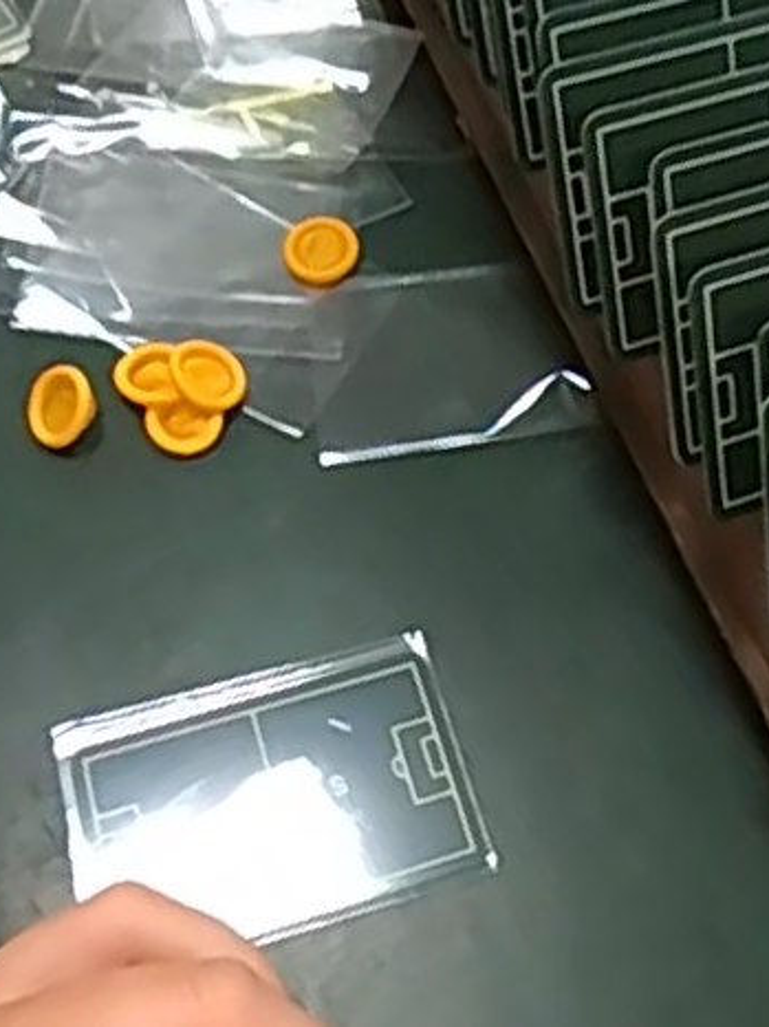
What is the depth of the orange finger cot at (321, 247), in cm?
38.2
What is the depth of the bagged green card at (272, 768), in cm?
31.1
